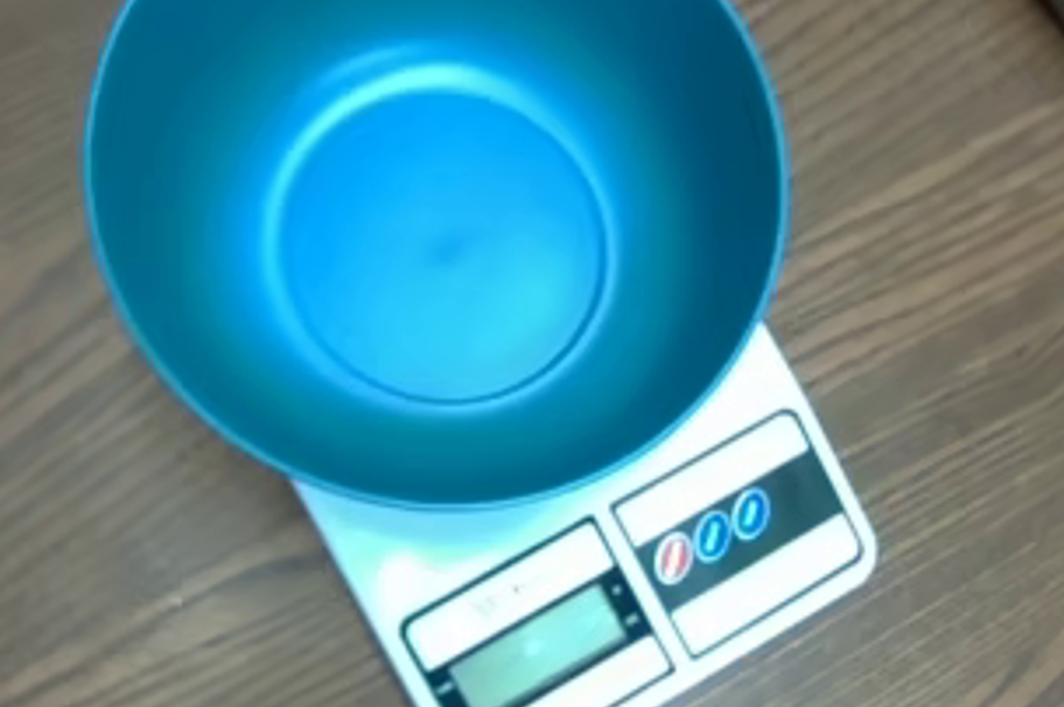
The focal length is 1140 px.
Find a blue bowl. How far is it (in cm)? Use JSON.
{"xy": [439, 138], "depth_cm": 33.8}
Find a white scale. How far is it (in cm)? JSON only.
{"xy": [554, 607], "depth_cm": 34.6}
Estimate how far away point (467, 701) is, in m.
0.340
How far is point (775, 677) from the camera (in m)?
0.375
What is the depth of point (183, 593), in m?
0.346
